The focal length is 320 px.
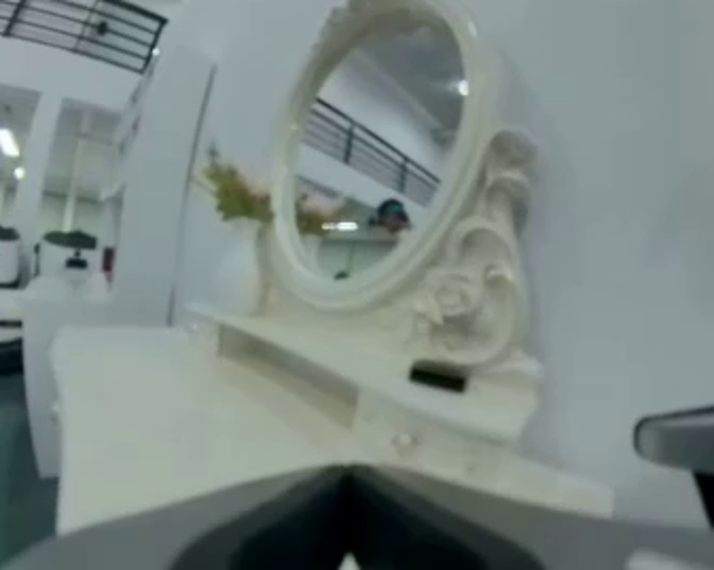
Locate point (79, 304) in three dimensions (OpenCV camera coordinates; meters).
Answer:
(-1.093, 0.059, 1.011)

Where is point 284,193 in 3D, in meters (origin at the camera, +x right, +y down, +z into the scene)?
(-0.165, -0.212, 0.716)

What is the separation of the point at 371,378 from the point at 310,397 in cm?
18.0

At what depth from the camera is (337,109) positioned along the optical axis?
0.709m

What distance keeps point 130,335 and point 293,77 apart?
2.421ft

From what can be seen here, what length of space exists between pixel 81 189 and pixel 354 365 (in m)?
4.077

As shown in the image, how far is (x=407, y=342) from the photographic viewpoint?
45.3cm

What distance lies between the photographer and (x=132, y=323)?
1123 mm

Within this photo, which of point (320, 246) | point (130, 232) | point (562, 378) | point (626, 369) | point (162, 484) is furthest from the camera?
point (130, 232)

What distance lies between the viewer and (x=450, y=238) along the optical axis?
419mm

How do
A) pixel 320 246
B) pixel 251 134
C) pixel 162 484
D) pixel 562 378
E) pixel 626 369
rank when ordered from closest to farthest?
pixel 162 484
pixel 626 369
pixel 562 378
pixel 320 246
pixel 251 134

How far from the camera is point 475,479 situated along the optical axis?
0.262 m

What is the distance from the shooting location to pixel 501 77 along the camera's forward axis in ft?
1.352

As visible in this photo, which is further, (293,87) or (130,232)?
(130,232)

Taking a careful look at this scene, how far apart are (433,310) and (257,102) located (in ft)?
3.110

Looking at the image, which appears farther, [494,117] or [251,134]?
[251,134]

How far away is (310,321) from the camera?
0.596 meters

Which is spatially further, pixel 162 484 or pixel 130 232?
pixel 130 232

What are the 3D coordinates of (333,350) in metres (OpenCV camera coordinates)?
(-0.033, 0.095, 0.453)

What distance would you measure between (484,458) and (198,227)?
1227 millimetres

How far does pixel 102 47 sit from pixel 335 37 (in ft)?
12.423

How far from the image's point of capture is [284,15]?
94.4 centimetres

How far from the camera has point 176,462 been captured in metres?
0.253
